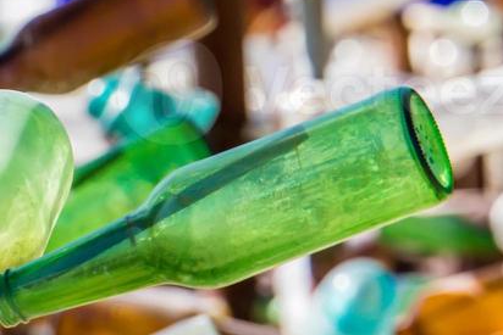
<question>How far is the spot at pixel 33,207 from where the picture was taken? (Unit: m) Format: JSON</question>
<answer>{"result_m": 1.57}</answer>
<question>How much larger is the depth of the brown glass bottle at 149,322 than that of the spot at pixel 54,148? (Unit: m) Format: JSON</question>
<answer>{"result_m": 0.61}</answer>
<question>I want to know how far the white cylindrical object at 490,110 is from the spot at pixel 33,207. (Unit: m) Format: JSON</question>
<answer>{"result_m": 0.80}</answer>
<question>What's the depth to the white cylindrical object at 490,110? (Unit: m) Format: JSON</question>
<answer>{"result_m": 2.30}</answer>
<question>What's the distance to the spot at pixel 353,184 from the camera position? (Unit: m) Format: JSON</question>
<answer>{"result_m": 1.61}</answer>
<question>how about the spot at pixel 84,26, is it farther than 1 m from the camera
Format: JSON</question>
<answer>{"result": true}</answer>
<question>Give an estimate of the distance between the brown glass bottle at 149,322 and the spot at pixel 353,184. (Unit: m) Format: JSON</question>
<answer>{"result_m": 0.66}</answer>
